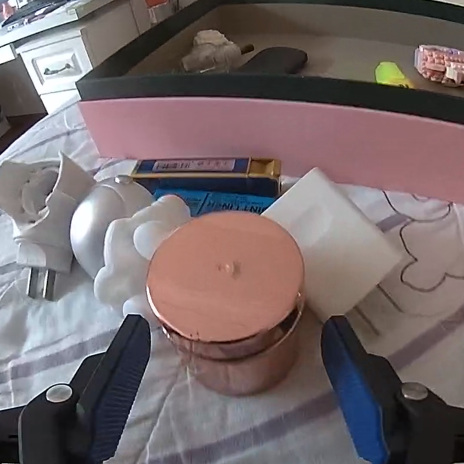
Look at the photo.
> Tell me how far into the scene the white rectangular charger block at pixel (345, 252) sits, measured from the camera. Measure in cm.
12.5 centimetres
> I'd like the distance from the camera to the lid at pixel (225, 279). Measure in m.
0.098 metres
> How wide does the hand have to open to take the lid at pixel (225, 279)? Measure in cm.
4.4 centimetres
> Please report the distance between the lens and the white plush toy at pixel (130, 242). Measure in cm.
11.9 centimetres
